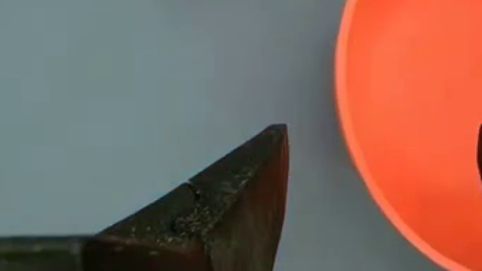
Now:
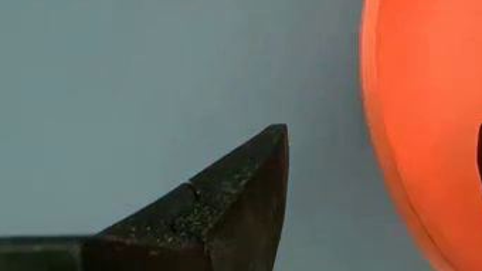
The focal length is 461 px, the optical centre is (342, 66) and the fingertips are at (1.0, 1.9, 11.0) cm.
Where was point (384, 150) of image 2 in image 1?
[357, 152]
